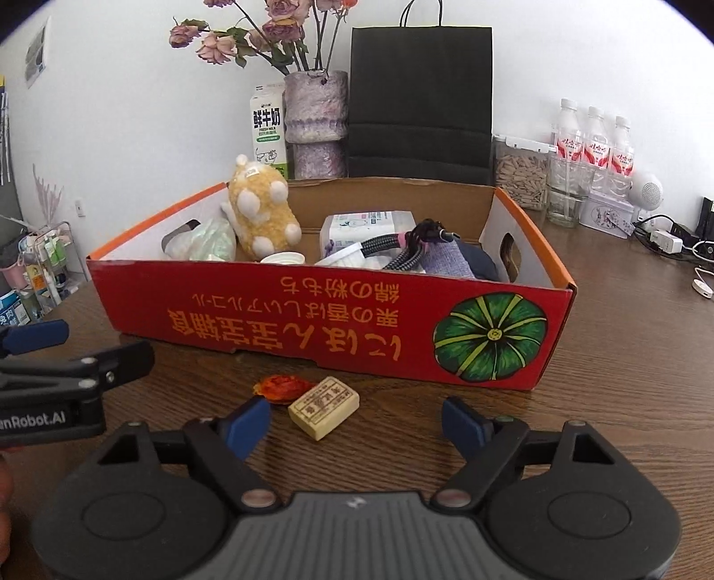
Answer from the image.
By my estimate, the surface at column 482, row 228 is 34.6 centimetres from the camera.
In this photo, of the surface at column 307, row 372 and the surface at column 362, row 419, the one closer to the camera is the surface at column 362, row 419.
The distance from the camera to the surface at column 401, row 357 is 18.0 centimetres.
Going straight from the surface at column 263, row 335 to the surface at column 307, row 372 covers 3.5 centimetres.
The surface at column 263, row 335 is farther from the camera than the surface at column 504, row 299 by 4.7 centimetres.
The Euclidean distance from the surface at column 482, row 228 to the surface at column 362, row 419 measures 27.3 centimetres.
The estimated depth of the surface at column 239, row 347 from the camera is 20.4 centimetres.
